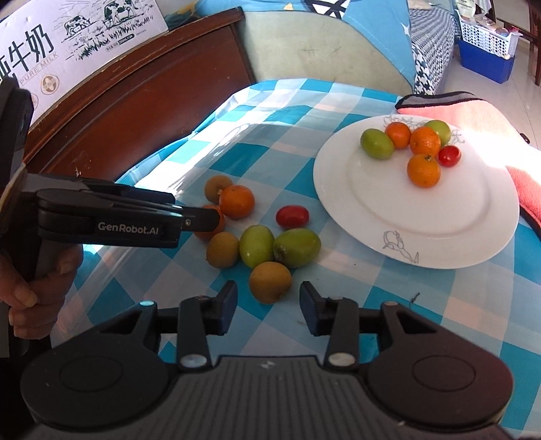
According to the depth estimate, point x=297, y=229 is 17.9 cm from the camera.
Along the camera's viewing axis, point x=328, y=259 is 18.3 cm out.
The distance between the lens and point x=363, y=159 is 23.2 cm.
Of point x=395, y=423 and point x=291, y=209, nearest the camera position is point x=395, y=423.
